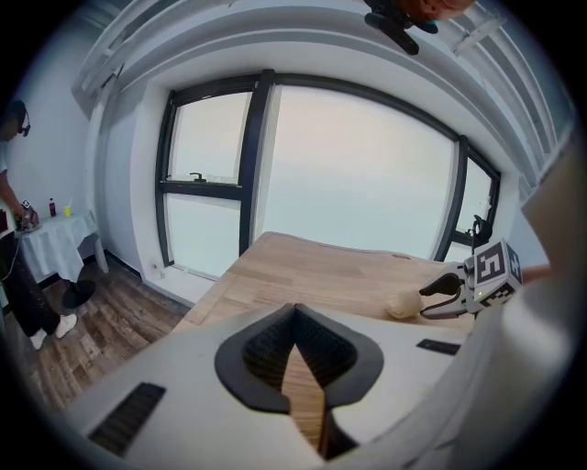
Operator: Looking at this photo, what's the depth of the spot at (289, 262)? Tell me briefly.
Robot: The camera is 40.2 cm from the spot at (289, 262).
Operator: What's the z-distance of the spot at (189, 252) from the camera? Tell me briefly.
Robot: Estimated at 109.4 cm.
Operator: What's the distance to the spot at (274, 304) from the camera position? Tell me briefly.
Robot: Around 24.4 cm.
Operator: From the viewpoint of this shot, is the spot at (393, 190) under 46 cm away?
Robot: nope
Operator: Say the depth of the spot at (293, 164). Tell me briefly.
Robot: That's 85.9 cm.
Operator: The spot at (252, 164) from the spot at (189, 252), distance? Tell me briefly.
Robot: The distance is about 98.0 cm.
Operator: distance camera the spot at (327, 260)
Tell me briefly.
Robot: It's 45.6 cm away.
